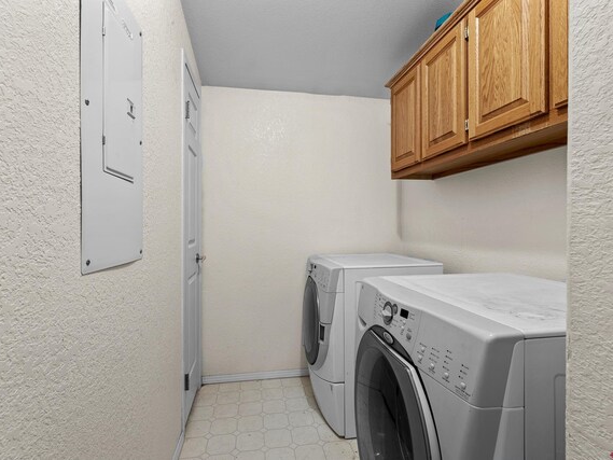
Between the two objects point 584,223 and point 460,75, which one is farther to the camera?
point 460,75

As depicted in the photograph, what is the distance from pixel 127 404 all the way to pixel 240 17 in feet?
5.98

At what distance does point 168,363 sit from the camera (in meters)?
1.40

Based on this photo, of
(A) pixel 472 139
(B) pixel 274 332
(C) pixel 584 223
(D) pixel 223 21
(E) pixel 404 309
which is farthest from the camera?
(B) pixel 274 332

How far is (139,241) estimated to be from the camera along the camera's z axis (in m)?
1.01

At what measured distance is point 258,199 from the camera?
2463mm

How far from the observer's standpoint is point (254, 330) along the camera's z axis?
8.12 feet

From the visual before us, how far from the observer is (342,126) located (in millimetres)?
2588

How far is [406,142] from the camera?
1.83 meters

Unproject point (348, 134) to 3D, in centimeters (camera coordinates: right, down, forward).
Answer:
(35, -80, 260)

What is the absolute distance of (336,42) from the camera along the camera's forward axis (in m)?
1.88

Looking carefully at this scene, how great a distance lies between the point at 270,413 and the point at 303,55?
91.4 inches

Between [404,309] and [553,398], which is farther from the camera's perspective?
[404,309]

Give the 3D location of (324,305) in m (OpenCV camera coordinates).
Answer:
(0.10, 0.44, 1.79)

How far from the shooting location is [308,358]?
211 cm

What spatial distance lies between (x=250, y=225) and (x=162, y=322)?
1237 mm

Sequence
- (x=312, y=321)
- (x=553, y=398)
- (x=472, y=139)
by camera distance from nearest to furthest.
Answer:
(x=553, y=398)
(x=472, y=139)
(x=312, y=321)

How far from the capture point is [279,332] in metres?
2.51

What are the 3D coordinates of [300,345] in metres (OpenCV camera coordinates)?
(-0.05, 0.94, 2.52)

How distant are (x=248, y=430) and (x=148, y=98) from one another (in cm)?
183

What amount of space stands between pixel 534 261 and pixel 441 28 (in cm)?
114

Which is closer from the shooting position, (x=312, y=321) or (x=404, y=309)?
(x=404, y=309)

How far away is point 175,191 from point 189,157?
43 cm
